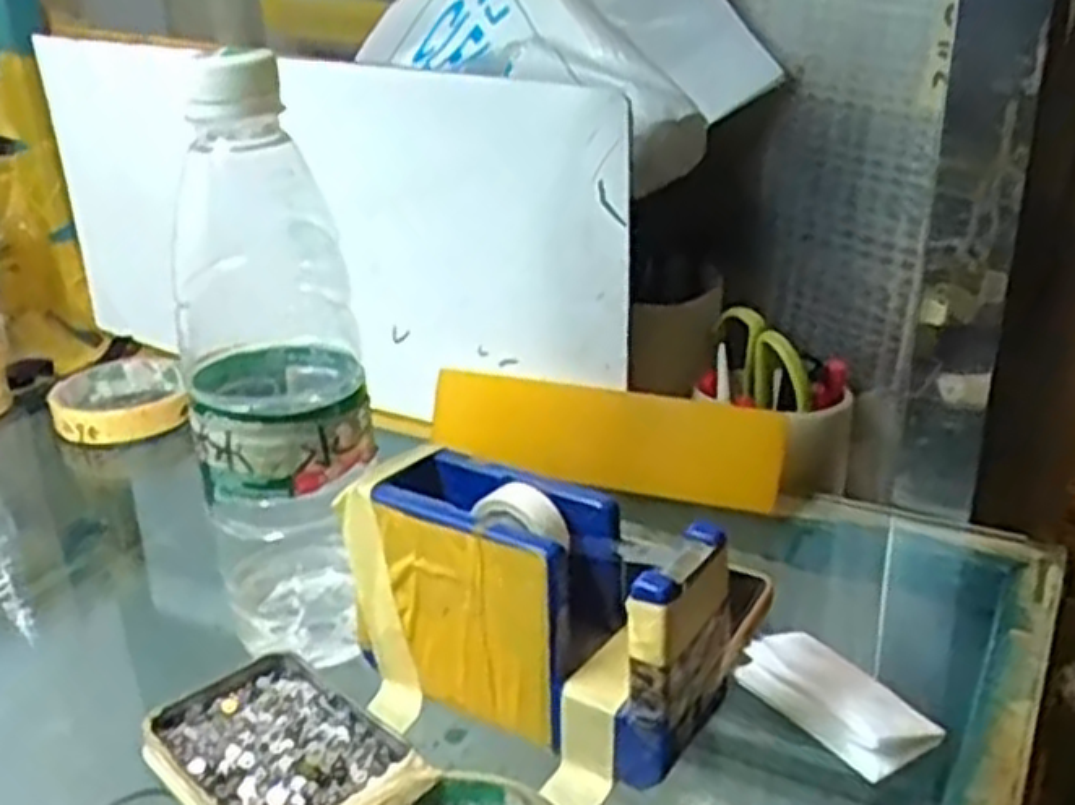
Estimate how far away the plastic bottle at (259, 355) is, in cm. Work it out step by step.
Endpoints: (227, 48), (316, 666)
Actual size: about 23.0 cm
Size in the image = sqrt((316 - 227)^2 + (666 - 48)^2) = 624 px
Focal length: about 1070 px
Distance from the camera = focal length * actual size / size in the image = 1070 * 23.0 / 624 = 39.4 cm
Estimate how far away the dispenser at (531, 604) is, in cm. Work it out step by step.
Endpoints: (346, 492), (765, 614)
Actual size: about 15.6 cm
Size in the image = sqrt((765 - 346)^2 + (614 - 492)^2) = 436 px
Distance from the camera = focal length * actual size / size in the image = 1070 * 15.6 / 436 = 38.3 cm
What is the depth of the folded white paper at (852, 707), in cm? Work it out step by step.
Endpoints: (752, 640), (912, 761)
Actual size: about 7.1 cm
Size in the image = sqrt((912 - 752)^2 + (761 - 640)^2) = 201 px
Distance from the camera = focal length * actual size / size in the image = 1070 * 7.1 / 201 = 37.8 cm
